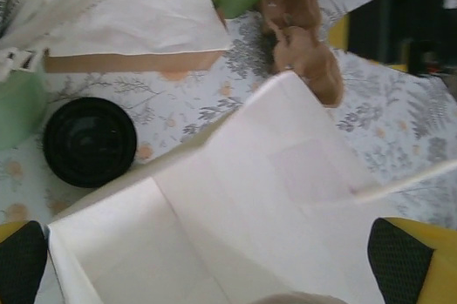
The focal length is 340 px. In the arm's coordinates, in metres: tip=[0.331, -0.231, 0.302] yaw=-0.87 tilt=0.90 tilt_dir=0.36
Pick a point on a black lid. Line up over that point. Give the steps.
Black lid: at (89, 145)
Where the gripper would land: (98, 244)
Gap right in the image ≈ -0.020 m
Gap up in the image ≈ 0.096 m
Image right, in the arm's axes = (cos(yaw), sin(yaw)) = (cos(-0.87), sin(-0.87)) = (0.645, -0.764)
Image up, in the arm's axes = (-sin(yaw), cos(yaw)) = (0.764, 0.645)
Move = gap right × image right + gap up × image up = -0.020 × (0.645, -0.764) + 0.096 × (0.764, 0.645) = (0.060, 0.077) m
New position = tip + move = (0.331, -0.231) + (0.060, 0.077) = (0.391, -0.154) m
Distance to move = √(0.060² + 0.077²) = 0.098 m
Already lined up (within 0.02 m)? 0.098 ≥ 0.02, so no
